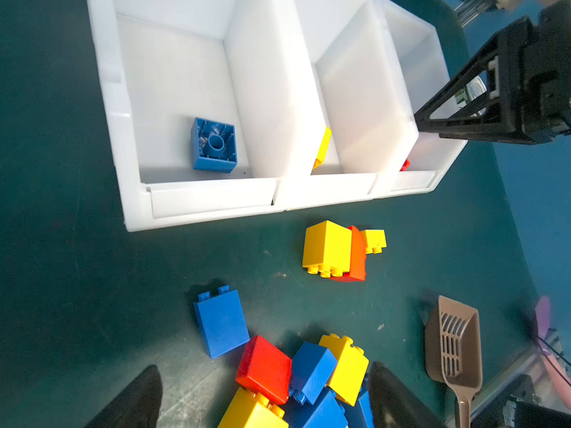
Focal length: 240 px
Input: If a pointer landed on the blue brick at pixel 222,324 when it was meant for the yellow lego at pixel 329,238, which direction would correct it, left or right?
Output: right
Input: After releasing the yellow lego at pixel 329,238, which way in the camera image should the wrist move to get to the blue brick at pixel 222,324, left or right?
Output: left
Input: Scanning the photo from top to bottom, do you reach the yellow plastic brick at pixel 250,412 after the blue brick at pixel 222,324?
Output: yes
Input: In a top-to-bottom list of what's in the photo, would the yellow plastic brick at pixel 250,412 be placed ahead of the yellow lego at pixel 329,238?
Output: no
